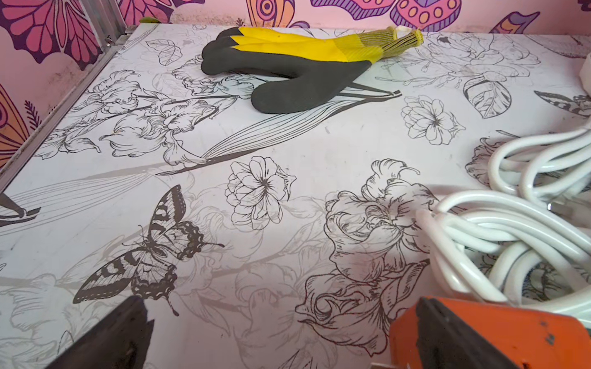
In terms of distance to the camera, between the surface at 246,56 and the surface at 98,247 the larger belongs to the surface at 246,56.
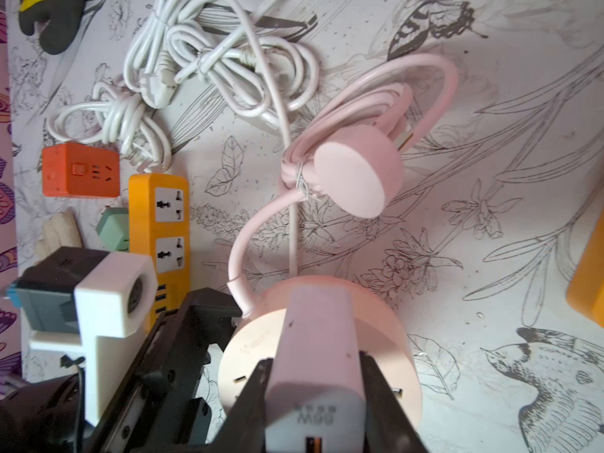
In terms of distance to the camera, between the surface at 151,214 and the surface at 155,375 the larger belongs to the surface at 151,214.
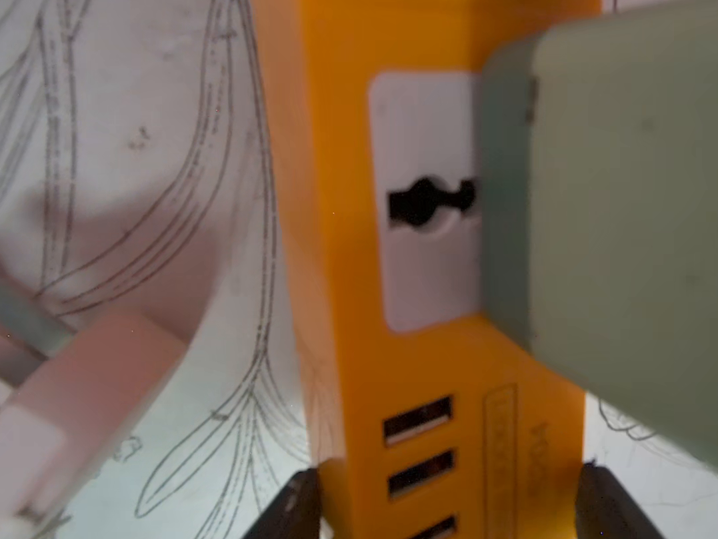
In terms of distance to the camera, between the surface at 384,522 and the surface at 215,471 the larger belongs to the surface at 215,471.
